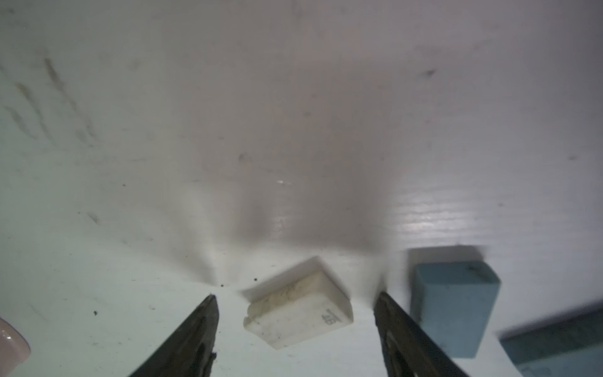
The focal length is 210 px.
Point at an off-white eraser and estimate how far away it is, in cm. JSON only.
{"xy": [306, 309], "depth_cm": 9.1}
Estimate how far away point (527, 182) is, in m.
0.06
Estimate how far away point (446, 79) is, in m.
0.05
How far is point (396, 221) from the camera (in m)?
0.07
